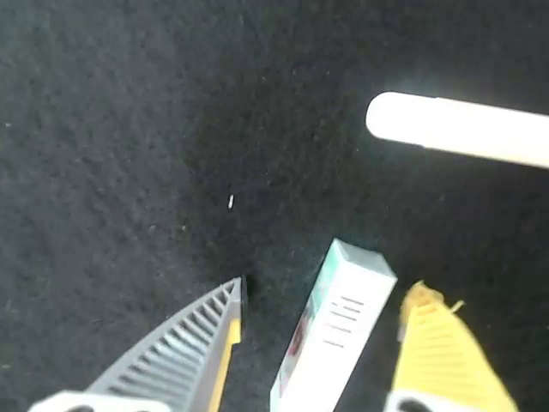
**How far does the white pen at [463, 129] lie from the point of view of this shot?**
0.107 m

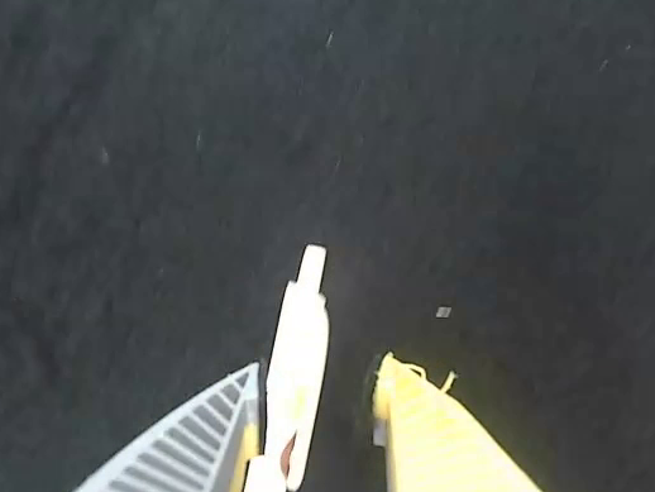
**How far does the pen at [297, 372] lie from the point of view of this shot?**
0.144 m

